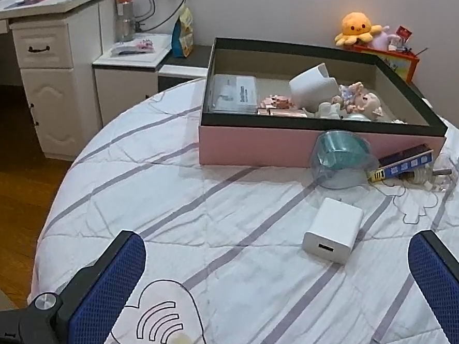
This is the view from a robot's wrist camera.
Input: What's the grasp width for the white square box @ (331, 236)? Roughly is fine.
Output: 4 cm
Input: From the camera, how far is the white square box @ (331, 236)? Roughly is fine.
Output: 24 cm
